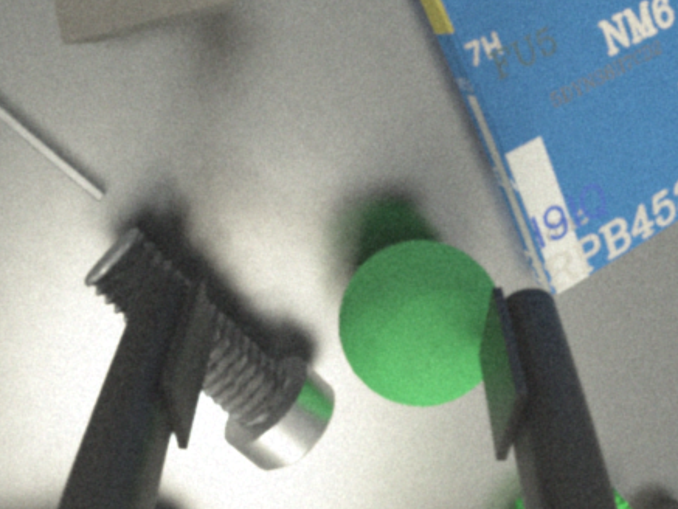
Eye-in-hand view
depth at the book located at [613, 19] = 6.3 inches.
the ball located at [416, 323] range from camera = 5.8 inches.
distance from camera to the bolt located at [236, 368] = 6.4 inches.
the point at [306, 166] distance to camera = 6.8 inches.
